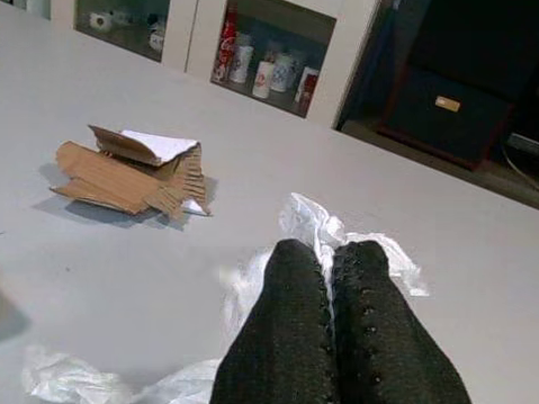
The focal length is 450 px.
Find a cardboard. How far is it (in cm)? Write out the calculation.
Location: (123, 177)
Edges: (56, 161), (204, 184)
Size in pixels = sqrt((204 - 56)^2 + (184 - 161)^2) = 150 px
True size ≈ 10.1 cm
Depth = focal length * true size / size in pixels = 450 * 10.1 / 150 = 30.3 cm
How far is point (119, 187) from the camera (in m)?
0.304
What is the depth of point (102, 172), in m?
0.307
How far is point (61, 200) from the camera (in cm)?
29.9
